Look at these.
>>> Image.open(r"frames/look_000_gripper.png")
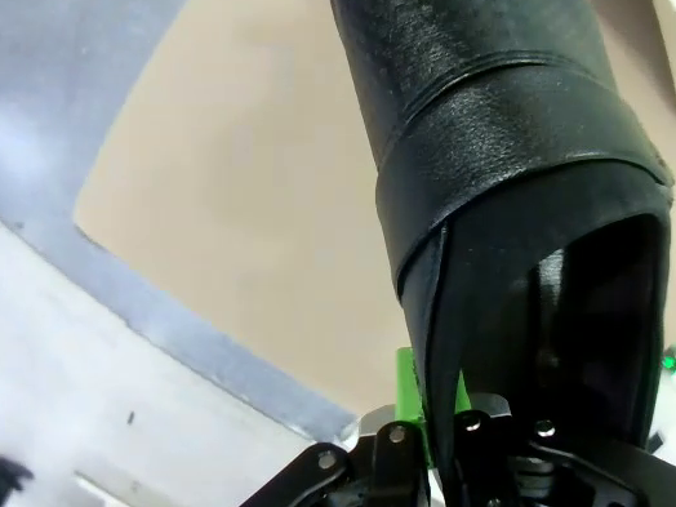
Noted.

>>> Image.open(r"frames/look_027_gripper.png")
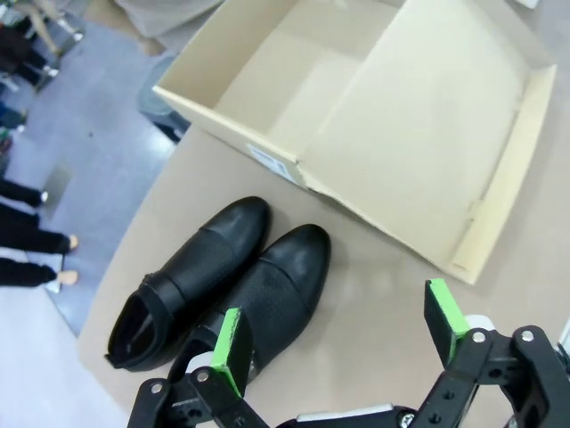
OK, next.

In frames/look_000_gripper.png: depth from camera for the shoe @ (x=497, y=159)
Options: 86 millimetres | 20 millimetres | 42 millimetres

86 millimetres

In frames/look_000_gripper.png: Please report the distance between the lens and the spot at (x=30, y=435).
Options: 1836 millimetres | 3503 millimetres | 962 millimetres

1836 millimetres

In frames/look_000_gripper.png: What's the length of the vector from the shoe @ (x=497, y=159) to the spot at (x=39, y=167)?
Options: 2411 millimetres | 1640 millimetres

1640 millimetres

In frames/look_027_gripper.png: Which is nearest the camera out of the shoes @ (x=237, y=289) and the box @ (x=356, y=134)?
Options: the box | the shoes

the box

